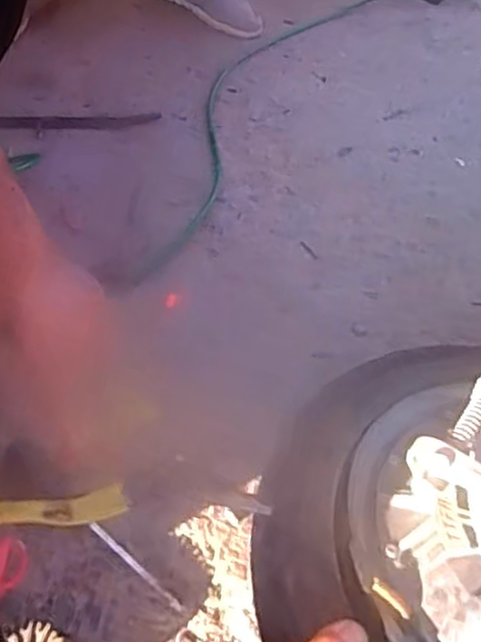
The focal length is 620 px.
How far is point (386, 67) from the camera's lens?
112.4 centimetres

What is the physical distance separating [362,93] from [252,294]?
1.651ft

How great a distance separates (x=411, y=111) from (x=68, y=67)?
58.9 centimetres

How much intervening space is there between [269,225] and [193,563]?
1.380ft

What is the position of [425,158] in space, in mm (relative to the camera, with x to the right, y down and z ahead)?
(289, -262, 995)

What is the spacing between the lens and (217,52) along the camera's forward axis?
106.6 cm

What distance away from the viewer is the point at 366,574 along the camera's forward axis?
0.437 m

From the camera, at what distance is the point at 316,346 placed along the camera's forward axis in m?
0.750

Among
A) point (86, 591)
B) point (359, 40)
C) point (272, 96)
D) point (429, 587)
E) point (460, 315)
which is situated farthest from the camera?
point (359, 40)

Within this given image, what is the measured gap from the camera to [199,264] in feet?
2.562

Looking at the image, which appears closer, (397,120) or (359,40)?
(397,120)

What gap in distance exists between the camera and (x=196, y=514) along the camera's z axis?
2.033ft

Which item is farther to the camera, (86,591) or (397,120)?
(397,120)

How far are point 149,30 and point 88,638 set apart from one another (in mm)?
937

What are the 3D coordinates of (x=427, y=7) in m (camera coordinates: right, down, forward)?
(0.404, -0.672, 1.285)

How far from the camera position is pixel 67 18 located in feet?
3.300

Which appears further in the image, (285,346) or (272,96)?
(272,96)

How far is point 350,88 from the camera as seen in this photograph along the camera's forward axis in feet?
3.485

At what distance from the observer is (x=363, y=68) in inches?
43.63

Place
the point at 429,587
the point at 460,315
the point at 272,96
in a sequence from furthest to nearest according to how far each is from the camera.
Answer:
1. the point at 272,96
2. the point at 460,315
3. the point at 429,587

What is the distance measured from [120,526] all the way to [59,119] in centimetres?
56.9

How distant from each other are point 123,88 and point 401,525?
2.489 feet

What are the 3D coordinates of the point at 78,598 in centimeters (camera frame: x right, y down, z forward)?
(-13.7, 22.0, 56.6)
